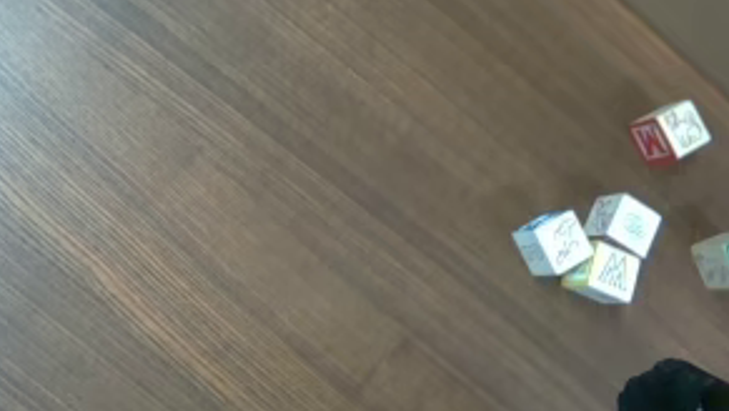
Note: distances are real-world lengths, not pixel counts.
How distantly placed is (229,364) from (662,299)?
290mm

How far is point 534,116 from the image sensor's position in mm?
556

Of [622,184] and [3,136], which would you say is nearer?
[3,136]

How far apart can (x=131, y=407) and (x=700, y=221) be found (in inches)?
15.49

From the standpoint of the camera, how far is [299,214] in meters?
0.493

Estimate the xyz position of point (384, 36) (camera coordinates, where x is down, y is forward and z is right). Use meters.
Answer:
(-0.110, 0.527, 0.012)

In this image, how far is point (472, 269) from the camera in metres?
0.527

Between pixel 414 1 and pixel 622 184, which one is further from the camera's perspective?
pixel 622 184

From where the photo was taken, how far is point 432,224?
20.54 inches

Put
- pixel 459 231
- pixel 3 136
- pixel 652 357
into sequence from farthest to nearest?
pixel 652 357 > pixel 459 231 > pixel 3 136

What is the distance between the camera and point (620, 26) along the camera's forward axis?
58.9 centimetres

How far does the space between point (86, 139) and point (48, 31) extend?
0.069 m

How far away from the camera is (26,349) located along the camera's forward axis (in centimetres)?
43.2

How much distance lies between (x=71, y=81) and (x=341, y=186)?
175mm

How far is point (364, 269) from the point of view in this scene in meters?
0.503

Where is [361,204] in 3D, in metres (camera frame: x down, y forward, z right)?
(-0.002, 0.507, -0.003)

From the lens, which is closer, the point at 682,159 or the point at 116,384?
the point at 116,384

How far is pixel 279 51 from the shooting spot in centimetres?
50.1

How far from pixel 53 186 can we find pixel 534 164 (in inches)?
12.00

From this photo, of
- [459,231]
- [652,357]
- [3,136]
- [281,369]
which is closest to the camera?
[3,136]

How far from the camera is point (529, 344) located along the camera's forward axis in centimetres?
53.4

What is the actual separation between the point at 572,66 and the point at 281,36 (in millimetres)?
204

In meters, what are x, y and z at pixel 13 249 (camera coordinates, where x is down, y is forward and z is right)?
(0.025, 0.435, -0.195)
